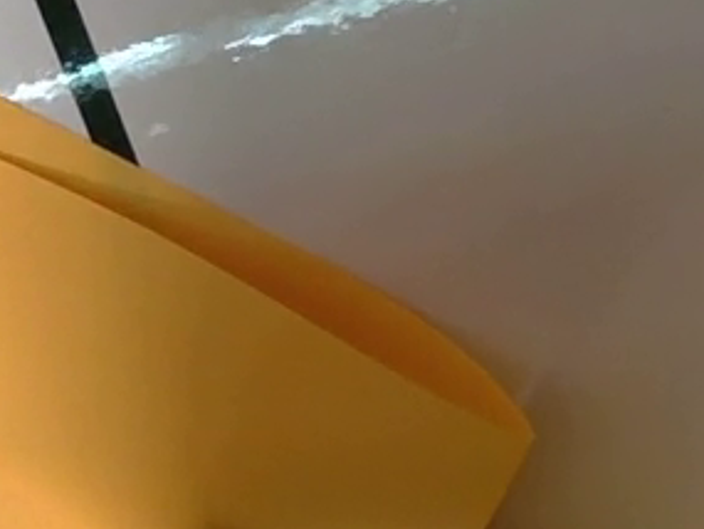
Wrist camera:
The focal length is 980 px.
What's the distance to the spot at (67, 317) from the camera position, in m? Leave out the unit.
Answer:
0.094
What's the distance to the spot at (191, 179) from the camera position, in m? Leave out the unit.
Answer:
0.085
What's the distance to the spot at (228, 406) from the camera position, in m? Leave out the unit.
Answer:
0.092
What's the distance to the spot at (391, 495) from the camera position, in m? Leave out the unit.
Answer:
0.091
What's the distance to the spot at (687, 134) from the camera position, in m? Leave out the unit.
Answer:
0.071
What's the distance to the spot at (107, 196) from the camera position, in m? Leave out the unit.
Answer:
0.087
